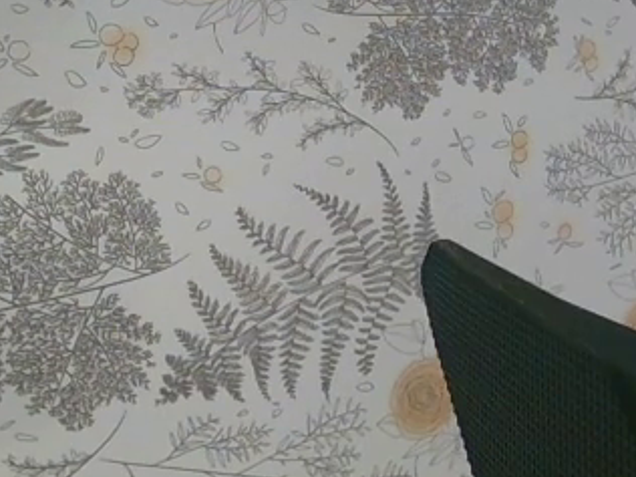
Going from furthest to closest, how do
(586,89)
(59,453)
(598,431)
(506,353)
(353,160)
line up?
(586,89)
(353,160)
(59,453)
(506,353)
(598,431)

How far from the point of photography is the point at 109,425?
328 mm

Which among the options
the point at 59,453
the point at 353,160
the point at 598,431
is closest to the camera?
the point at 598,431

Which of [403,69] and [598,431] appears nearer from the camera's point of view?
[598,431]

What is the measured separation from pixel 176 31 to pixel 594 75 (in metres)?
0.227

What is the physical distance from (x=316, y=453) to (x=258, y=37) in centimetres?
19.3

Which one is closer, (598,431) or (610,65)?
(598,431)

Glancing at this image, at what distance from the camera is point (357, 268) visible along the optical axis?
1.224 ft

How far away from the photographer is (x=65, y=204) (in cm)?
30.1

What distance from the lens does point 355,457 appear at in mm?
392

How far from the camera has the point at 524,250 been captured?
42.0 cm

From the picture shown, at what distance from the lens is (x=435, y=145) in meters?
0.382

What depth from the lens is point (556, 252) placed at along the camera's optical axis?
16.96 inches

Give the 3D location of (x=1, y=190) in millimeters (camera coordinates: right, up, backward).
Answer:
(-121, 18, -288)

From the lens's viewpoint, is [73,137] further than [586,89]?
No

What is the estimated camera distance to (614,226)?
0.448 m

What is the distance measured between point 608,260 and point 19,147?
1.033ft

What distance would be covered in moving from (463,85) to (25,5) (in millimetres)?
207

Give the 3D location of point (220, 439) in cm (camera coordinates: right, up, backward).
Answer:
(-4.4, -8.8, -35.5)

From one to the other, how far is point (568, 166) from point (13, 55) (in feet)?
0.926

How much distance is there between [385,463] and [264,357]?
0.089 m

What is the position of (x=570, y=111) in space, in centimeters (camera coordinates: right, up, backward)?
(12.7, 6.5, -41.9)

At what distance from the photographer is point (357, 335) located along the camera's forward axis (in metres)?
0.380
